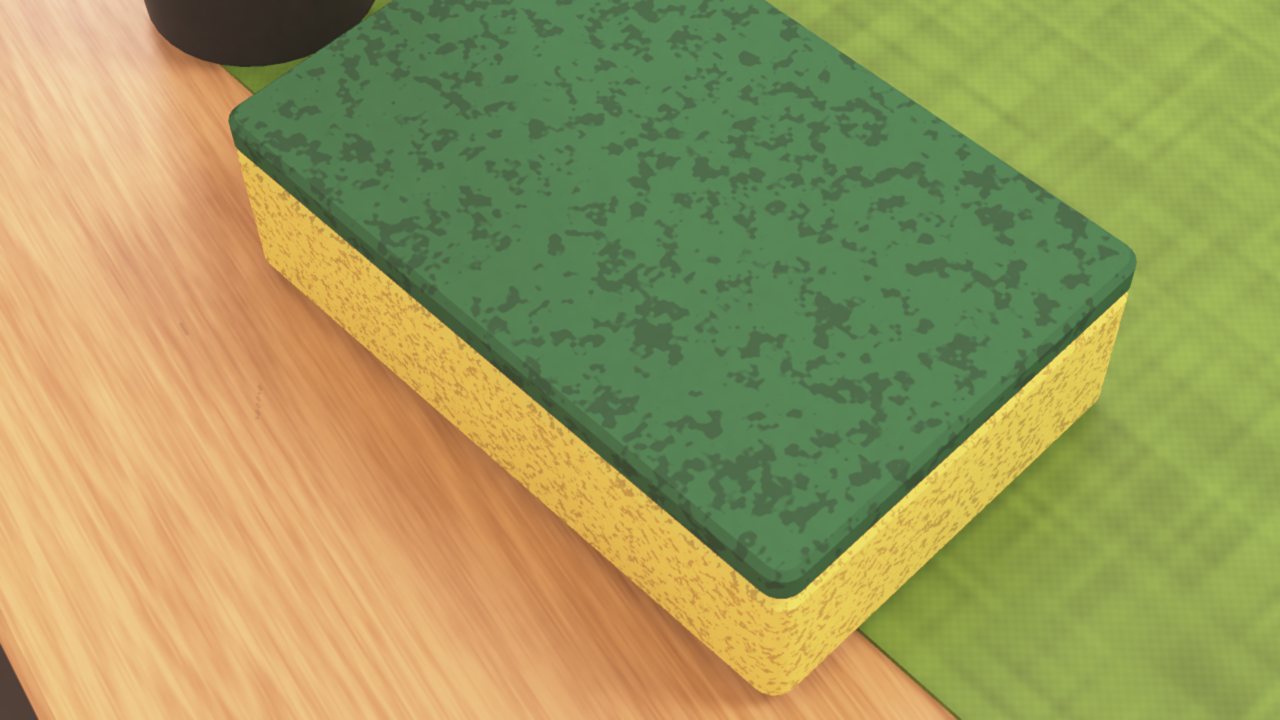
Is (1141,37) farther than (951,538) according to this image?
Yes

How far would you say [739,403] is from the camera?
25.3 cm

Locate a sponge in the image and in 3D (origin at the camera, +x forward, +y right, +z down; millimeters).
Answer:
(690, 290), at (263, 7, -9)

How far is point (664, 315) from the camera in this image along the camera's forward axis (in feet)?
0.86

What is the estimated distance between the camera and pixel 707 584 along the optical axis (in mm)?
254

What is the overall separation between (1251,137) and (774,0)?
8.0cm

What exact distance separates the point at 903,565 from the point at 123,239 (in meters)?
0.13

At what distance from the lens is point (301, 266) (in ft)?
0.97

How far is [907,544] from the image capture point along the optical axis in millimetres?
263

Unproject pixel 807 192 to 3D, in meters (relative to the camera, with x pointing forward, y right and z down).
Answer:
(0.272, 0.022, -0.022)

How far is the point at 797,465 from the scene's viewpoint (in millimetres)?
247

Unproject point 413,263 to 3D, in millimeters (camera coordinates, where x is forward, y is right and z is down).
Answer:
(267, -30, -13)

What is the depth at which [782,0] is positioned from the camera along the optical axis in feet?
1.11

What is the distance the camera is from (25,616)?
0.28 metres

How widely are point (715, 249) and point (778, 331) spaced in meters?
0.02

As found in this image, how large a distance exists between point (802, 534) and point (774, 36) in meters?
0.08

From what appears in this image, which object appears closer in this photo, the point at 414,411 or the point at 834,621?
the point at 834,621
